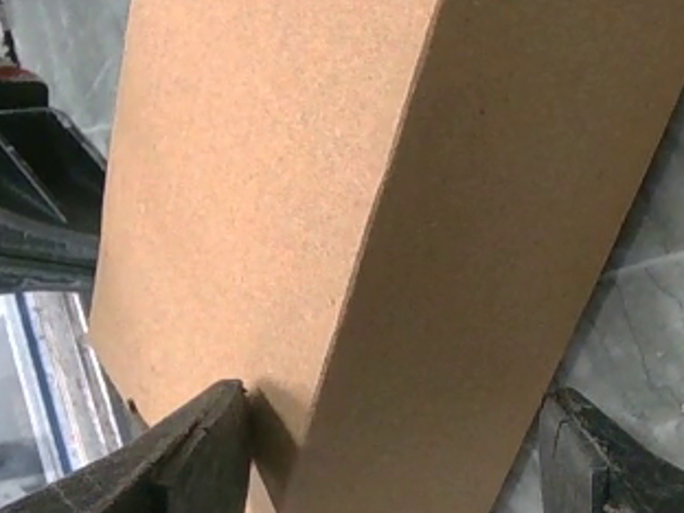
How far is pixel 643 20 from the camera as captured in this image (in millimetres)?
122

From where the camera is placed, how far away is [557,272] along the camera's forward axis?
140 millimetres

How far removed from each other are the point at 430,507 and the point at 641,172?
72 mm

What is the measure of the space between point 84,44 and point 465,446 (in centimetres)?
25.3

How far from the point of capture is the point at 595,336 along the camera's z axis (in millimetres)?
155

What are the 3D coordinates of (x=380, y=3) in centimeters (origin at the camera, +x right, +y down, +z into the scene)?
(0.5, -3.3, 11.5)

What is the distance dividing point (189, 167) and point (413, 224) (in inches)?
2.26

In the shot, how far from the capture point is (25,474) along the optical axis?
0.439m

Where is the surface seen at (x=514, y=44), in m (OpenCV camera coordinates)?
(0.023, -0.028, 0.114)

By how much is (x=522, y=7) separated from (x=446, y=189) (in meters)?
0.026

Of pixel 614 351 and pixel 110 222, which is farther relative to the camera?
pixel 110 222

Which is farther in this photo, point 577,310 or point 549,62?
point 577,310

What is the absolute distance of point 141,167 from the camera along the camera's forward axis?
181 mm

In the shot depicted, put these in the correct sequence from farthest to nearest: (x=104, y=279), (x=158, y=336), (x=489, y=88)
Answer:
1. (x=104, y=279)
2. (x=158, y=336)
3. (x=489, y=88)

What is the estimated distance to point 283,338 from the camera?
0.139m

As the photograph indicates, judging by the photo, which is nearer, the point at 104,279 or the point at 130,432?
the point at 104,279

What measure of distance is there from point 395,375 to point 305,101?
0.044 metres

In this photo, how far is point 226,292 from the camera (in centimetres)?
15.4

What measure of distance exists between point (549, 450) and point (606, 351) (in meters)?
0.027

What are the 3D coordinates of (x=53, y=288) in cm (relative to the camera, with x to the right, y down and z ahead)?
(-7.9, 0.9, 24.6)

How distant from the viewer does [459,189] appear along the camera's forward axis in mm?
122

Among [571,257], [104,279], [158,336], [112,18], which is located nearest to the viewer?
[571,257]

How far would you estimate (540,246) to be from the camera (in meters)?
0.135
